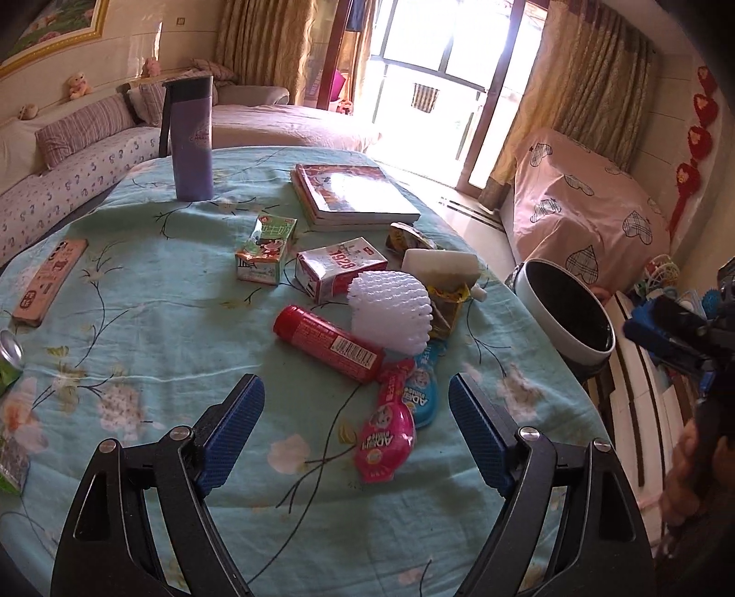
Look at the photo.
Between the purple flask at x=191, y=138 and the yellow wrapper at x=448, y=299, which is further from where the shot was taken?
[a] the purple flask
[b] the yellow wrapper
[a] the purple flask
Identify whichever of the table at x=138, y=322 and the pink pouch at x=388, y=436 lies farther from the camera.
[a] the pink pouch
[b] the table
[b] the table
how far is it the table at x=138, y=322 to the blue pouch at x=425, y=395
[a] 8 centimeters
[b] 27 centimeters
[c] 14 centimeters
[b] 27 centimeters
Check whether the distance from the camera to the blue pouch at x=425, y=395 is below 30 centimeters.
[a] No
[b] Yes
[b] Yes
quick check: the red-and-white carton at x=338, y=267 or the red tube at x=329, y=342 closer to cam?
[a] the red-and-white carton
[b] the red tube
[b] the red tube
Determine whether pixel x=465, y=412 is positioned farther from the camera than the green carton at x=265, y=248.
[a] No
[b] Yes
[a] No
